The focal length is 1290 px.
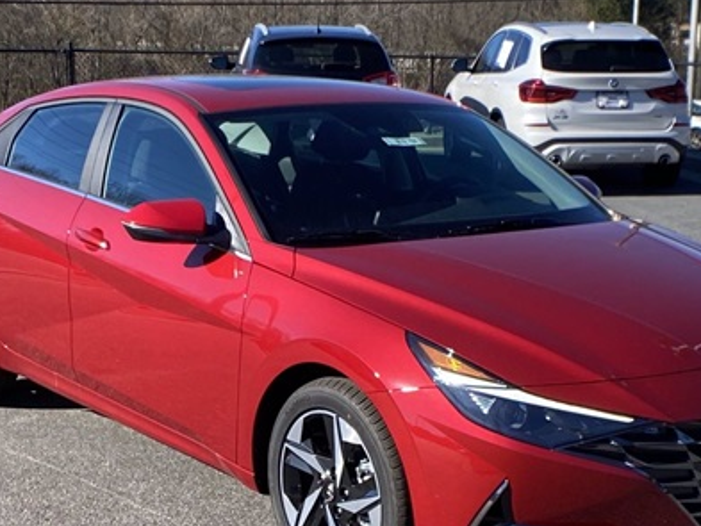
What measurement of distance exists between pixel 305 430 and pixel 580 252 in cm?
122

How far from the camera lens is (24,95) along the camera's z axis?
83.4ft

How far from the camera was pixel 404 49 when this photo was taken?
40790mm

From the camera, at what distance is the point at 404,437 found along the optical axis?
3778 mm

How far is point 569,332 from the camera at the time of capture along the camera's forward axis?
154 inches

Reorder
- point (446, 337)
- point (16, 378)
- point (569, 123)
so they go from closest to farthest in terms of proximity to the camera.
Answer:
point (446, 337)
point (16, 378)
point (569, 123)

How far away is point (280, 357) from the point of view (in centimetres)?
424

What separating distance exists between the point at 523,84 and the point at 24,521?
9.87 metres

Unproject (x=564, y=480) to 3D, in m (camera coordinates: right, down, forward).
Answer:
(0.60, 0.61, 3.57)

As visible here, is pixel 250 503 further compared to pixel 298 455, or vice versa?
pixel 250 503

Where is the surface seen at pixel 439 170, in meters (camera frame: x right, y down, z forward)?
(0.36, -0.38, 5.26)

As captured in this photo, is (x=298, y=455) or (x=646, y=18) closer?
(x=298, y=455)

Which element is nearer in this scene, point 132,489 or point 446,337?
point 446,337

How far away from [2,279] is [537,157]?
2461 millimetres

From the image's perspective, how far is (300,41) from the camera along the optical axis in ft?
46.7

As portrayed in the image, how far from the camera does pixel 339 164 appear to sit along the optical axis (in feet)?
16.5

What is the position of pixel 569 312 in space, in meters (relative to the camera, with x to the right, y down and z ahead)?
(0.69, 0.16, 4.04)

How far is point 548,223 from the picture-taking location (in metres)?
5.01

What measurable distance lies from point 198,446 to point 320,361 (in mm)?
900

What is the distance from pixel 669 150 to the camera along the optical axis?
1381cm

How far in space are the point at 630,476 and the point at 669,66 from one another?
36.2 ft

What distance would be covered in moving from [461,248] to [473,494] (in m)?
1.17

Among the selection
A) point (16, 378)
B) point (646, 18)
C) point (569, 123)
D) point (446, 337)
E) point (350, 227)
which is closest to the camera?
point (446, 337)
